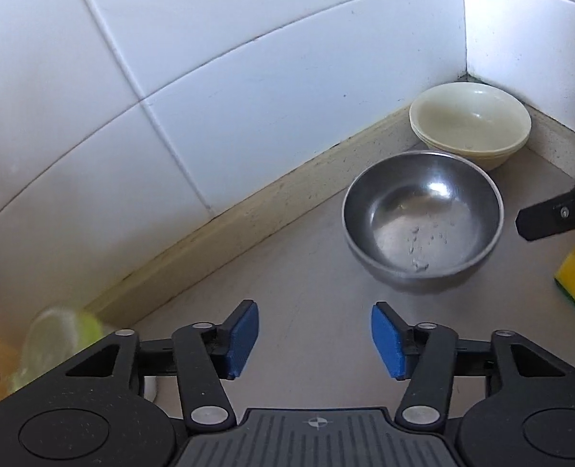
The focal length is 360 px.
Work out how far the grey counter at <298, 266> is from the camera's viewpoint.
0.281 metres
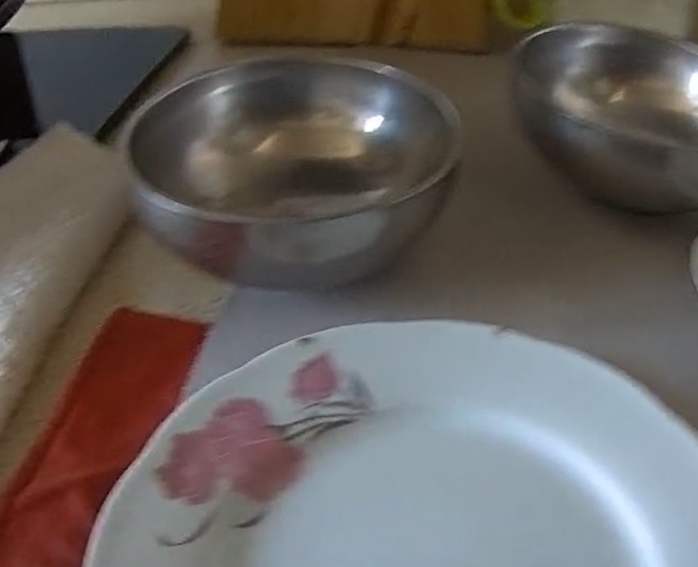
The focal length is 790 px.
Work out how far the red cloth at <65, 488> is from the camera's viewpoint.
0.212 metres
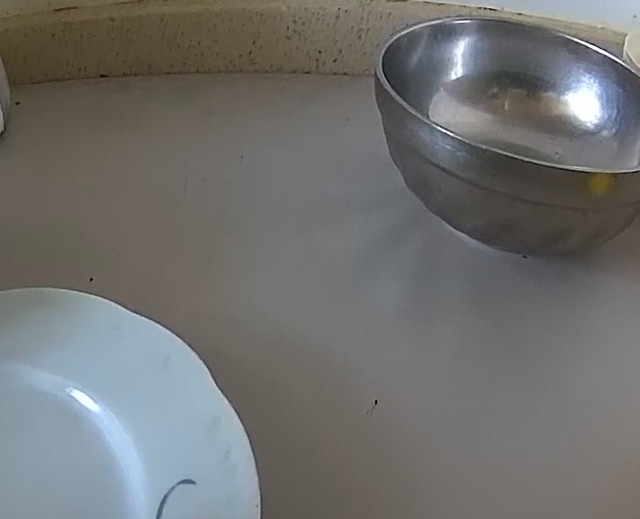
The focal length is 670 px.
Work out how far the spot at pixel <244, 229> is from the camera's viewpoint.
0.255 metres
